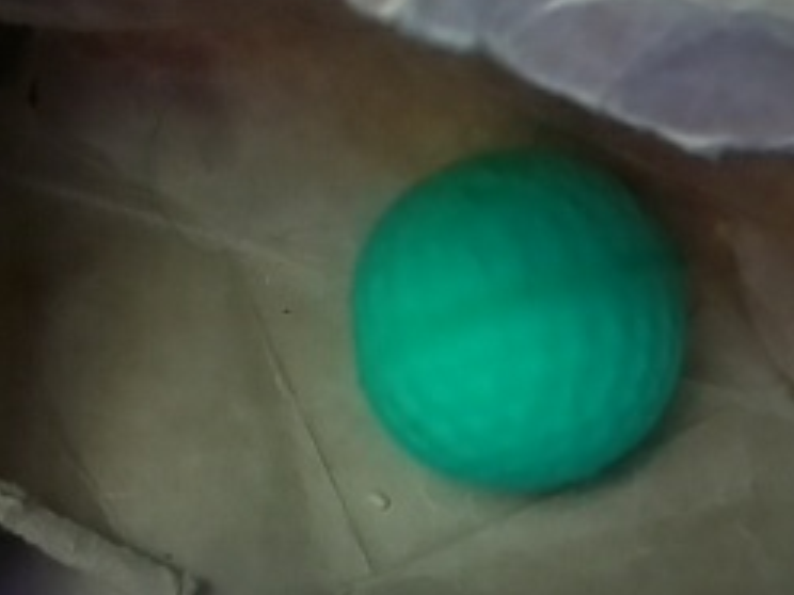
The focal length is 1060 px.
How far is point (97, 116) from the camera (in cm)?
13.9
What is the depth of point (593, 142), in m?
0.138
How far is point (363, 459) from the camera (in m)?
0.136
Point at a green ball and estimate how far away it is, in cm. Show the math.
Pixel: (520, 324)
Edges: (518, 151), (518, 494)
Size in pixels = 494 - 151 = 343 px
Real size ≈ 4.0 cm
Depth = focal length * real size / size in pixels = 1060 * 4.0 / 343 = 12.4 cm
